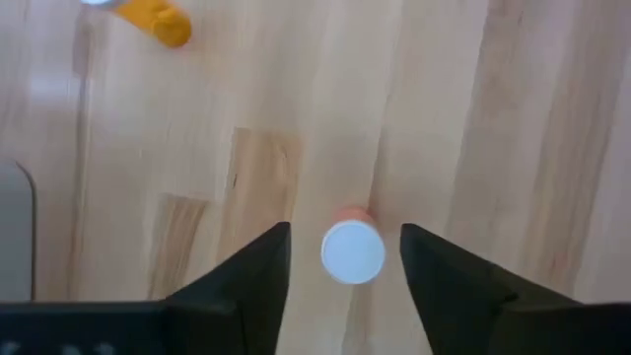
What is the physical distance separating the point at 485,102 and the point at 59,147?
0.884 ft

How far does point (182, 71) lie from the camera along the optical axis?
0.645 ft

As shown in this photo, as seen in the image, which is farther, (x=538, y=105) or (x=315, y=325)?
(x=315, y=325)

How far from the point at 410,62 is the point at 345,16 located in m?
0.047

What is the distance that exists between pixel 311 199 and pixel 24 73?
0.667ft

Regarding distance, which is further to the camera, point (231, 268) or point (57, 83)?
point (57, 83)

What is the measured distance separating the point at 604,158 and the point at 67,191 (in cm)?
33.3

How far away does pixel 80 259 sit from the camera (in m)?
0.214

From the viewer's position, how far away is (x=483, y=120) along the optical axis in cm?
18.5

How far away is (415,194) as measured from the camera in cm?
19.2

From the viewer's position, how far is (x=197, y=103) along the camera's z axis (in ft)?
0.649

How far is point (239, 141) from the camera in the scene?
19.8 centimetres

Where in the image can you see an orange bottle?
[158,20]

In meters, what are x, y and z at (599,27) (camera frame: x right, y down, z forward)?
(0.156, -0.085, 0.175)

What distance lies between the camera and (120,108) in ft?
0.663

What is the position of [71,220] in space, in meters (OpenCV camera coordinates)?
(-0.166, 0.027, 0.212)

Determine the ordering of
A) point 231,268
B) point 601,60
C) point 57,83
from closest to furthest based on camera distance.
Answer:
point 231,268 < point 601,60 < point 57,83

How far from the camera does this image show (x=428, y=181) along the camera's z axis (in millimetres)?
191
